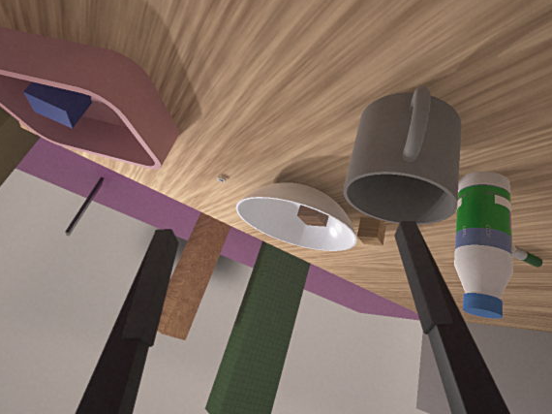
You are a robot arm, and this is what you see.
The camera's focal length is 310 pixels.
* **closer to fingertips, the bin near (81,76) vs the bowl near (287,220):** the bin
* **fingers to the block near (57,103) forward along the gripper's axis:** 24.3 centimeters
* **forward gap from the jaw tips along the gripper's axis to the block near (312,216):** 19.3 centimeters
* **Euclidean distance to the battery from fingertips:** 44.6 centimeters
